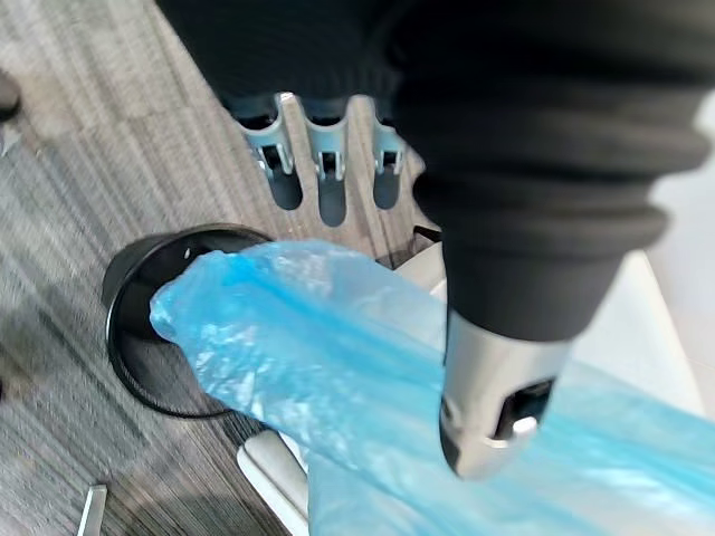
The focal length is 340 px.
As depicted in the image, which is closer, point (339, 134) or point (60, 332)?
point (339, 134)

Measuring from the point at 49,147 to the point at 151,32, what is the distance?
22.0 cm

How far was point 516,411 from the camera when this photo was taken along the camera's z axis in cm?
7.0

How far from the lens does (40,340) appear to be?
46.2 centimetres

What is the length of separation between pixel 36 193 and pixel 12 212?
0.036m

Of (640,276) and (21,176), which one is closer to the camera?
(21,176)

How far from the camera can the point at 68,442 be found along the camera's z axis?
1.626 feet

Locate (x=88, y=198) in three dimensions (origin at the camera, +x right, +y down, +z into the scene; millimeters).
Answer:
(-394, -112, 475)

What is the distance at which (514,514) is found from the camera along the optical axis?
159 millimetres

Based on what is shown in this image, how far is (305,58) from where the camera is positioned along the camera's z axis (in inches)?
2.58

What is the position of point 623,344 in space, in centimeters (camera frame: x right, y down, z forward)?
(50.2, 13.2, 66.9)

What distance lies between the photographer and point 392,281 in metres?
0.199

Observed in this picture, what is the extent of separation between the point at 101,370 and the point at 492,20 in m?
0.655

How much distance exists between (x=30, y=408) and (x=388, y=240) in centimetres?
73.7

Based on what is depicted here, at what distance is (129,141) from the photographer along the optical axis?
49.6cm

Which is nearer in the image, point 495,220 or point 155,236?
point 495,220

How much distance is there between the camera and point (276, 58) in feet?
0.219

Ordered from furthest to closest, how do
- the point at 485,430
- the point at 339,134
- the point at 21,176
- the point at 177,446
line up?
the point at 177,446 > the point at 21,176 > the point at 339,134 > the point at 485,430

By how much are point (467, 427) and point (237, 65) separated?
0.307 feet

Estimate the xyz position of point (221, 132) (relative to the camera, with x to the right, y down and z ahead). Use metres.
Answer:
(-0.252, -0.249, 0.579)

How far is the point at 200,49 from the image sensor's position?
70 millimetres

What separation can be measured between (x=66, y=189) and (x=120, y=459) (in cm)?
42.3

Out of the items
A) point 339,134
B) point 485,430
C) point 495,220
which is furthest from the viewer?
point 339,134
